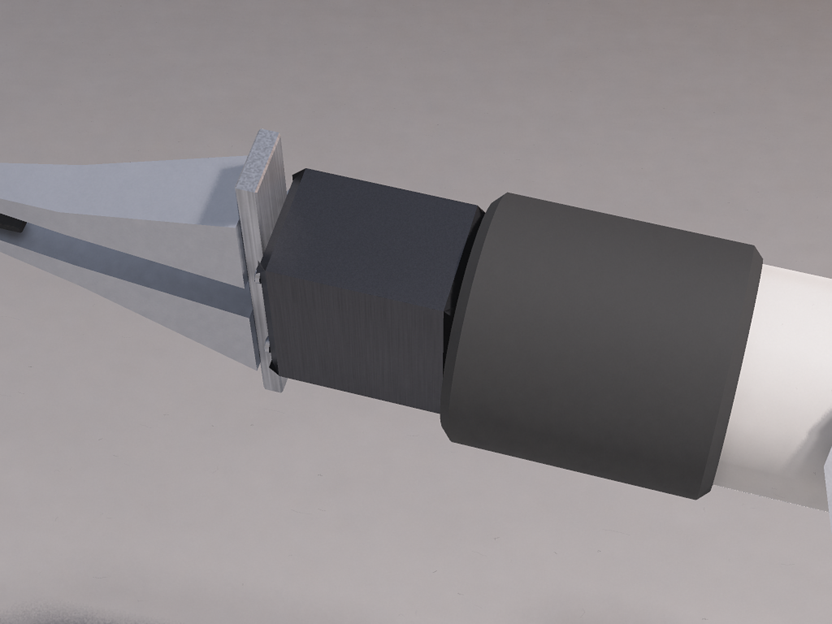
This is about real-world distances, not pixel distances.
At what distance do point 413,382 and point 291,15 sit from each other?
171.5cm

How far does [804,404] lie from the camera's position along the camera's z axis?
444 mm

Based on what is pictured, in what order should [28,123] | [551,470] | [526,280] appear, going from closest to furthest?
[526,280] < [551,470] < [28,123]

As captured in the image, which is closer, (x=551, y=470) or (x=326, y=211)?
(x=326, y=211)

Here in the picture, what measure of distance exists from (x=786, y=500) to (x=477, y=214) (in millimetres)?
109

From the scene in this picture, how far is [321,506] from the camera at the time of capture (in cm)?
85.8

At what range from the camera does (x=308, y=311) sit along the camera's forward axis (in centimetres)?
47.4

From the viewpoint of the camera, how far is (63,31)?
200.6 cm

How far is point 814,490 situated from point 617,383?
58 millimetres

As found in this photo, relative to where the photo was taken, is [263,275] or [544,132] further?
[544,132]

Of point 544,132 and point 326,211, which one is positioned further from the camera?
point 544,132

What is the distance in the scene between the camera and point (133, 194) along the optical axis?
1.575ft

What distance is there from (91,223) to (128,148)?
1.043 m

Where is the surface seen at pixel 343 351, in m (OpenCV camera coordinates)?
(-0.020, 0.011, 0.486)

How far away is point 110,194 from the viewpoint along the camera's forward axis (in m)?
0.483

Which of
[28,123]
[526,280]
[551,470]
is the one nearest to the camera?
[526,280]

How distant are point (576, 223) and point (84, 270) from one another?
0.141 m

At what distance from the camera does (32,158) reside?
1466 mm

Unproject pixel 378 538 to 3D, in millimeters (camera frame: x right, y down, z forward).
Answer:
(-17, 104, 827)

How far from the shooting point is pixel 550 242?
45.8 cm

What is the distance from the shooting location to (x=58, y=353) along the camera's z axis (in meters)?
1.040

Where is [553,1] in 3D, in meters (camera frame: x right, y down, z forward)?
(0.179, -0.403, 2.335)

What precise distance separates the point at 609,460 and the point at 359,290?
3.05 inches
